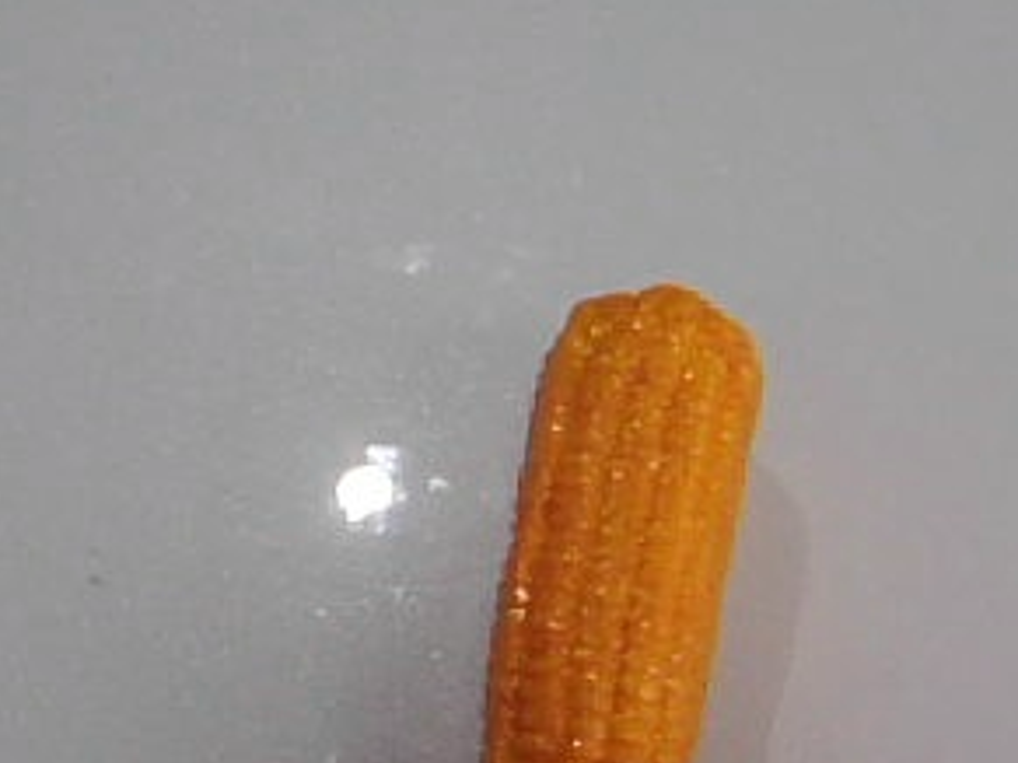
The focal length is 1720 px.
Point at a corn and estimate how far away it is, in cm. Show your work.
Location: (652, 390)
Edges: (505, 587), (719, 625)
Size in the image = sqrt((719 - 505)^2 + (625 - 587)^2) = 217 px
Physical size: about 4.1 cm
Depth = focal length * physical size / size in the image = 1720 * 4.1 / 217 = 32.5 cm
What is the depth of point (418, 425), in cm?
38.9
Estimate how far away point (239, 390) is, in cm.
39.3
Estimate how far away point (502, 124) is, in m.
0.438
